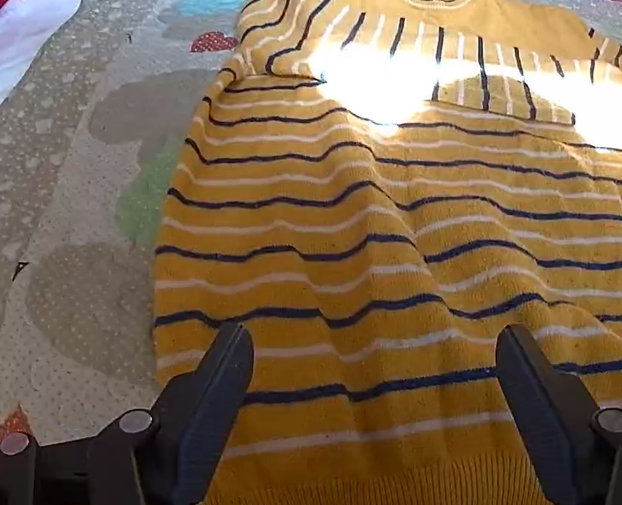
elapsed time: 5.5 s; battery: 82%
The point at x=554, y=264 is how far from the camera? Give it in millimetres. 235 millimeters
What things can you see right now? I can see a mustard-yellow striped sweater, a patterned surface beneath it, some white fabric in a corner, and my two dark gripper fingers.
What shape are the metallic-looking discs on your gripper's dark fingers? Round
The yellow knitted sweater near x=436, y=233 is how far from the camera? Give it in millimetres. 243 millimeters
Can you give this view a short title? Striped Sweater Laid Flat
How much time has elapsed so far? 5.5 seconds
